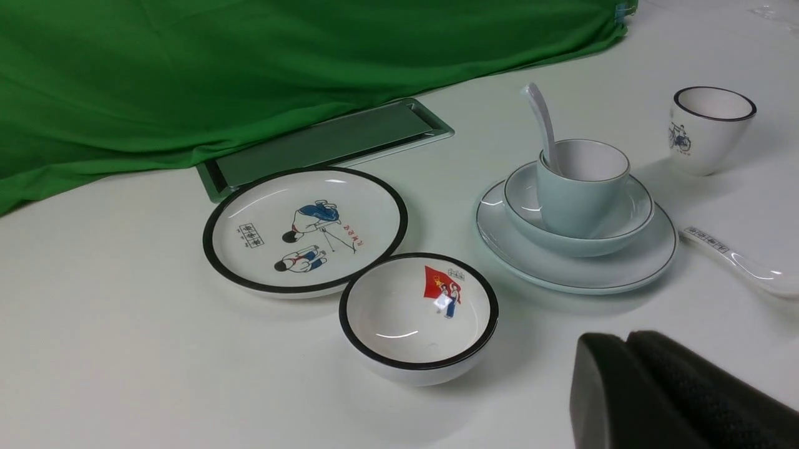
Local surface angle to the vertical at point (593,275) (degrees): 88°
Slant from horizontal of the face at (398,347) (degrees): 30°
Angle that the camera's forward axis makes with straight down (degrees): 51°
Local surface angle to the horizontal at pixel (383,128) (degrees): 0°
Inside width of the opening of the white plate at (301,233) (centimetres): 17.5 centimetres
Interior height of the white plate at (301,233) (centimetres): 1.7 centimetres
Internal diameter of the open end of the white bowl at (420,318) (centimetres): 10.6 centimetres
